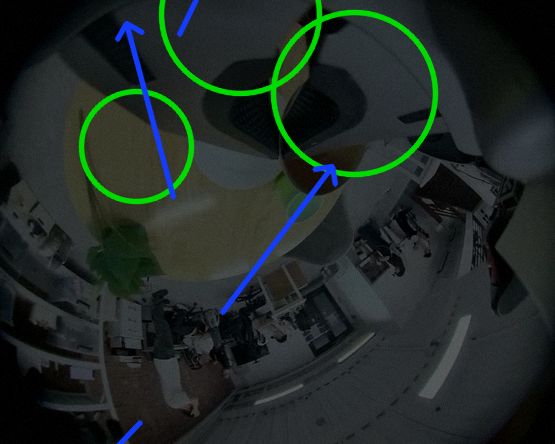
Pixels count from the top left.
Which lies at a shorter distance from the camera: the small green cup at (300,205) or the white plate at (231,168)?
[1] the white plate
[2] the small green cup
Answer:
1
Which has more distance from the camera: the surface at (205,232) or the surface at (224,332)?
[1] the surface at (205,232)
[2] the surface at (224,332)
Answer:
2
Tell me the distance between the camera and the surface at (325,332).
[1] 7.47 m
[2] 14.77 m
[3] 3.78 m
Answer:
3
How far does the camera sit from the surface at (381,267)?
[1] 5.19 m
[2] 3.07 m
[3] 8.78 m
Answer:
2
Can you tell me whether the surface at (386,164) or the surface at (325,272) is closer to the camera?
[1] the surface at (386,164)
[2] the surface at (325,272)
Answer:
1
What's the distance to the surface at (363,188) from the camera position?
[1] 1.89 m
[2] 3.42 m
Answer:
1
